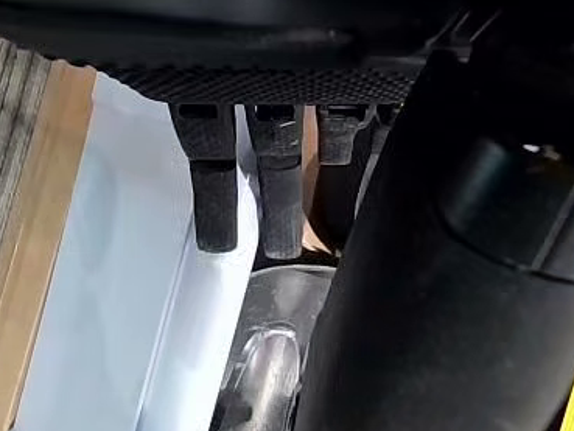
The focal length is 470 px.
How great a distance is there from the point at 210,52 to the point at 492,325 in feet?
0.17

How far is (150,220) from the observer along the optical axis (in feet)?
0.85

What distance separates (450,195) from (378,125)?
0.08 meters

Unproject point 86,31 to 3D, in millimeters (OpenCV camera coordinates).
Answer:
(-25, -23, 61)

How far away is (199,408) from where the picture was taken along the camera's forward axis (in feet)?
0.69

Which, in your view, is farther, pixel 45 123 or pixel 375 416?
pixel 45 123

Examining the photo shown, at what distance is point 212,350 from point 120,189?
14.3 centimetres

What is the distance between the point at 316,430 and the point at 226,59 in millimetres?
62

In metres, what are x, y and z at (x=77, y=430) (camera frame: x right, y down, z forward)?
(-0.121, 0.125, 0.291)

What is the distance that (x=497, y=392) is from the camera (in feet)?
0.21

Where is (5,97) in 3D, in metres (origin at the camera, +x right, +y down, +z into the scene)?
(-0.311, -0.131, 0.538)

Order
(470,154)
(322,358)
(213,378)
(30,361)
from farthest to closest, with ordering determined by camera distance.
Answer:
(30,361) → (213,378) → (322,358) → (470,154)

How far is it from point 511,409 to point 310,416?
33 mm

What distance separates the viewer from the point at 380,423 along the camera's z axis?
73mm

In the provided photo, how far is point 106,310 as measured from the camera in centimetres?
28.9

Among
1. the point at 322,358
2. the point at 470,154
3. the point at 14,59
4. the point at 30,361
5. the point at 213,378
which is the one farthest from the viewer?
the point at 14,59

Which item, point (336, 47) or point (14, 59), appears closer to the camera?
point (336, 47)

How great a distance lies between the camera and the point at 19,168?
56.4cm

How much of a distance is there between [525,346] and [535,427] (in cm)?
1.7

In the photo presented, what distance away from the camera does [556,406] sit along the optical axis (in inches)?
2.68

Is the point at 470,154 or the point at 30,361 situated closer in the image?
the point at 470,154

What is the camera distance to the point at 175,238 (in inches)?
9.09

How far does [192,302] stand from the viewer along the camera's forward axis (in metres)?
0.21
